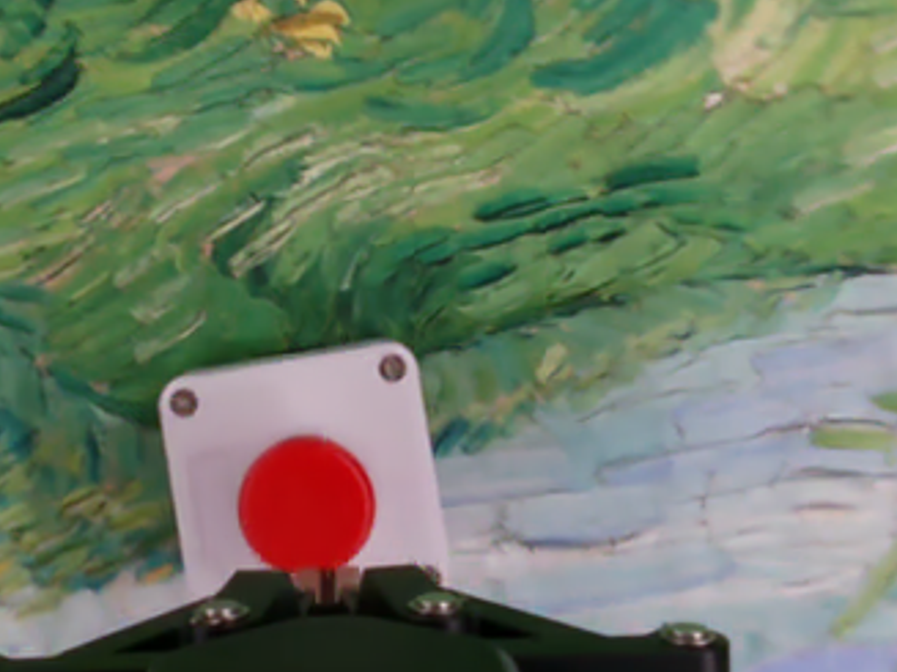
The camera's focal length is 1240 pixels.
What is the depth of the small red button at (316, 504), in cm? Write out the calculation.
Physical size ~ 3.4 cm
Edge pixels: (240, 504), (374, 504)
Apparent size = 374 - 240 = 134 px
Distance from the camera = focal length * physical size / apparent size = 1240 * 3.4 / 134 = 31.5 cm
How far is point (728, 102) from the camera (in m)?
0.416
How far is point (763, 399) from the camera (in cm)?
41.3
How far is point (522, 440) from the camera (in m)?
0.410
